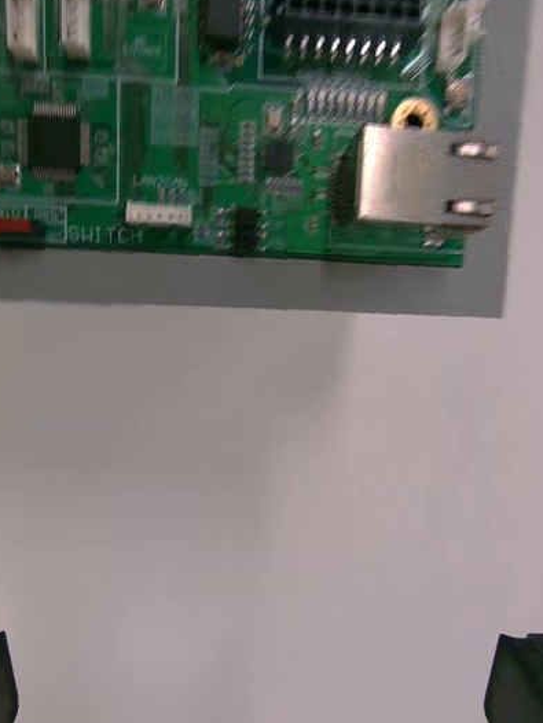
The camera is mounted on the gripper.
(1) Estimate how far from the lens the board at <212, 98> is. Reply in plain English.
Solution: From the viewpoint of this photo, the board at <212, 98> is 108 mm away.
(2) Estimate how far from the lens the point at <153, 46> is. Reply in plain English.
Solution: From the viewpoint of this photo, the point at <153, 46> is 105 mm away.
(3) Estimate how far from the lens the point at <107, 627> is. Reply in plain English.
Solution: From the viewpoint of this photo, the point at <107, 627> is 242 mm away.
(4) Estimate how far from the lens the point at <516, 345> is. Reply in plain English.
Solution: From the viewpoint of this photo, the point at <516, 345> is 254 mm away.
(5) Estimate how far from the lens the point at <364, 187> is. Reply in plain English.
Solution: From the viewpoint of this photo, the point at <364, 187> is 99 mm away.
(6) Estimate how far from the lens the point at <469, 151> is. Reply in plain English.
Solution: From the viewpoint of this photo, the point at <469, 151> is 99 mm away.
